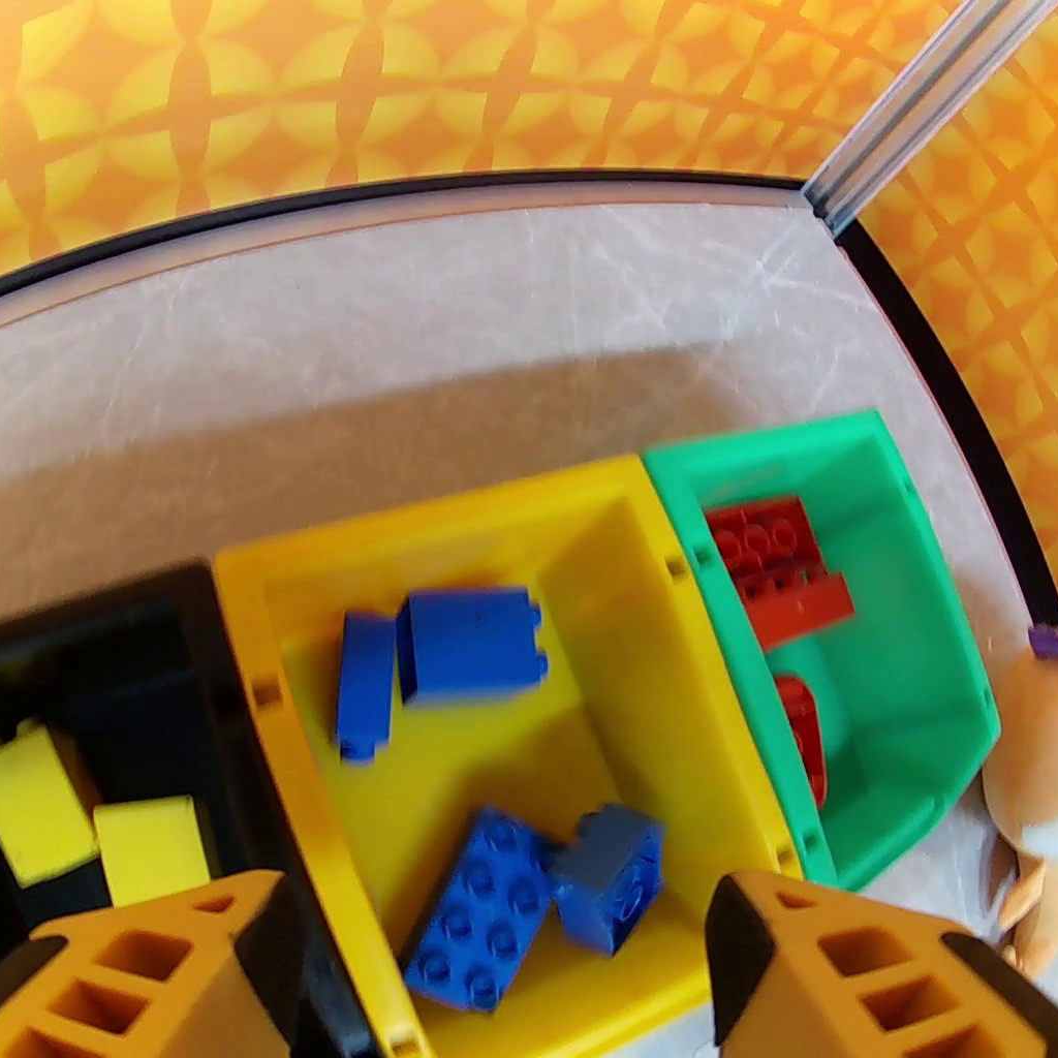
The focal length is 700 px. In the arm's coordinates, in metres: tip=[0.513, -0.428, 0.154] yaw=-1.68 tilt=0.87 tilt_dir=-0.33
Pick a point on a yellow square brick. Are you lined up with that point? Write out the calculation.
Yellow square brick: pixel (154, 850)
Spot straight below the gripper: (352, 837)
Gap right in the picture ≈ -0.061 m
Gap up in the picture ≈ -0.007 m
Picture right, in the arm's axes = (cos(yaw), sin(yaw)) = (cos(-1.68), sin(-1.68)) = (-0.109, -0.994)
Picture up, in the arm's axes = (-sin(yaw), cos(yaw)) = (0.994, -0.109)
Move = gap right * picture right + gap up * picture up = -0.061 * (-0.109, -0.994) + (-0.007) * (0.994, -0.109) = (0.000, 0.061) m
New position = tip + move = (0.513, -0.428) + (0.000, 0.061) = (0.513, -0.367) m
Length of the move = sqrt(0.000^2 + 0.061^2) = 0.061 m
Lined up (within 0.02 m)? 0.061 >= 0.02, so no
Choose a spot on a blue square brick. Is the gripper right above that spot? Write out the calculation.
Blue square brick: pixel (466, 645)
Spot straight below the gripper: (352, 837)
Gap right in the picture ≈ 0.030 m
Gap up in the picture ≈ 0.060 m
Picture right, in the arm's axes = (cos(yaw), sin(yaw)) = (cos(-1.68), sin(-1.68)) = (-0.109, -0.994)
Picture up, in the arm's axes = (-sin(yaw), cos(yaw)) = (0.994, -0.109)
Move = gap right * picture right + gap up * picture up = 0.030 * (-0.109, -0.994) + 0.060 * (0.994, -0.109) = (0.056, -0.036) m
New position = tip + move = (0.513, -0.428) + (0.056, -0.036) = (0.569, -0.464) m
Length of the move = sqrt(0.056^2 + (-0.036)^2) = 0.067 m
Lined up (within 0.02 m)? 0.067 >= 0.02, so no
